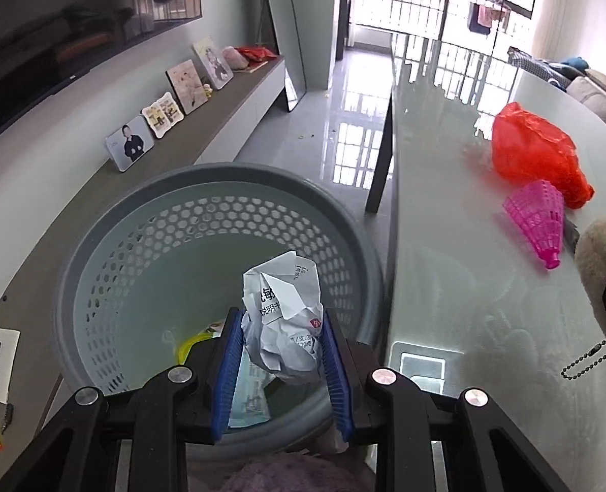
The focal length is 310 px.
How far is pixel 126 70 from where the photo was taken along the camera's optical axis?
784mm

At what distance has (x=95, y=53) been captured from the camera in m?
0.560

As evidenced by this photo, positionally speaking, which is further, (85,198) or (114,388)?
(85,198)

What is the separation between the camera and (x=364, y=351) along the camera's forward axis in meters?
0.095

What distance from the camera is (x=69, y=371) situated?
0.153 m

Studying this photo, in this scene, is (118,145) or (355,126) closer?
(118,145)

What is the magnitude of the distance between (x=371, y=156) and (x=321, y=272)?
4.738 feet

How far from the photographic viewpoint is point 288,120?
5.935 feet

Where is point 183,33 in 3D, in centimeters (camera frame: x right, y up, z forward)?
(-48.2, 88.5, 100.7)

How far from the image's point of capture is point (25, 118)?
18.92 inches

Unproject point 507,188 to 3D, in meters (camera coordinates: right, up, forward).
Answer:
(0.215, 0.058, 0.271)

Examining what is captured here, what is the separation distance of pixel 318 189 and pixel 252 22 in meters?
1.968

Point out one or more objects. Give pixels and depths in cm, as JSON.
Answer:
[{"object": "open grey perforated basket", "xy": [160, 224], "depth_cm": 30.5}, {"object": "crumpled paper ball", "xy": [284, 315], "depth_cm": 11.1}]

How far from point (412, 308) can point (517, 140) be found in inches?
8.03

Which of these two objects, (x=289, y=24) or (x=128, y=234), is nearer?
(x=128, y=234)

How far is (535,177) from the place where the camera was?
24.2cm

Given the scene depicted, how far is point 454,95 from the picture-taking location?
43.2 cm

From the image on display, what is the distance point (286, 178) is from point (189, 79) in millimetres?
1009
